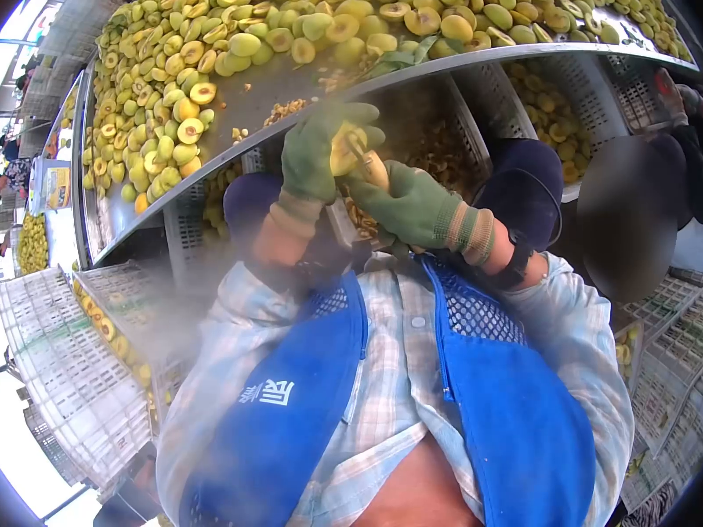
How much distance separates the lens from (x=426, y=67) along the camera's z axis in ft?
1.048

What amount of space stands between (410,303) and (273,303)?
0.470 ft

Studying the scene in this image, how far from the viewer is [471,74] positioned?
1.902 feet

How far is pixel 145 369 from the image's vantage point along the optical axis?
0.451 m

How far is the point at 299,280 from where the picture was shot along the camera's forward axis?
1.024 ft

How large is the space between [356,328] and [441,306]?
0.235 feet

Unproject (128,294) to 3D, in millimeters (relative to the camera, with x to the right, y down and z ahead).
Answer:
(-674, 104, 610)

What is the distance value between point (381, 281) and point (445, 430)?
6.69 inches

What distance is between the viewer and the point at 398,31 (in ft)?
1.167

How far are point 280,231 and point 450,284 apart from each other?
173mm

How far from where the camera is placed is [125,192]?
0.531m

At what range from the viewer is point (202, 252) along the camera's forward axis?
81.1 centimetres

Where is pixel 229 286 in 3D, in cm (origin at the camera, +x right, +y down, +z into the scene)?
(-13.8, 2.7, 28.3)

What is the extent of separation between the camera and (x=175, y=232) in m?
0.724

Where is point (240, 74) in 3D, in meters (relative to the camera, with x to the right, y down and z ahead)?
(-0.244, -0.413, 0.447)

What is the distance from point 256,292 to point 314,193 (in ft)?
0.390

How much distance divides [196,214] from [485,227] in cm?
87.7

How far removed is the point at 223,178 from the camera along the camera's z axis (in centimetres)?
79.5
